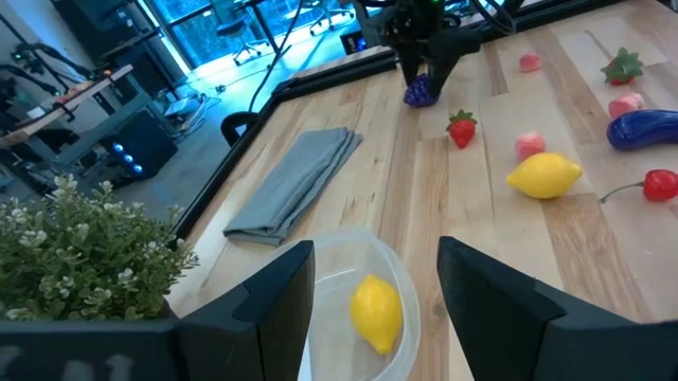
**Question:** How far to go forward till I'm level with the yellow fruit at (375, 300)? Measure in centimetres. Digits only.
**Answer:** 12.9

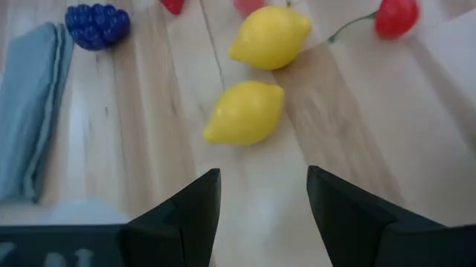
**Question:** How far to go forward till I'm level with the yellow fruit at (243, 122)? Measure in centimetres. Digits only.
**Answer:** 5.1

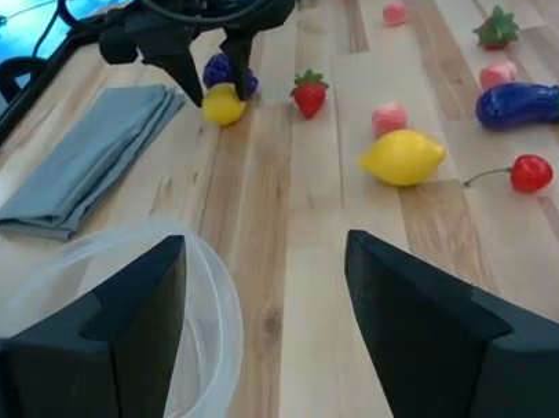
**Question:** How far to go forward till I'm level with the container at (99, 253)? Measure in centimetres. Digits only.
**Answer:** 25.6

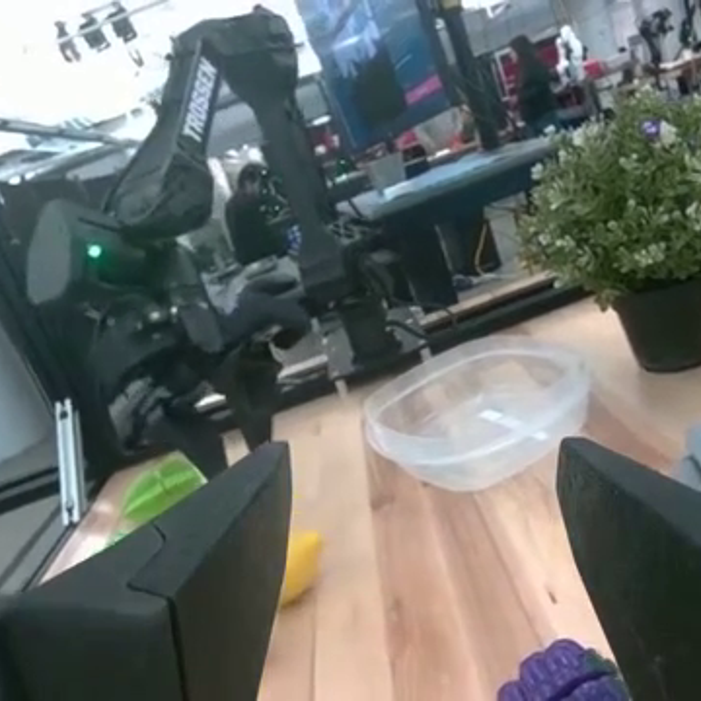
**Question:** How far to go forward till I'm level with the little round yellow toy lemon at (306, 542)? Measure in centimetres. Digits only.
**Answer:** 26.0

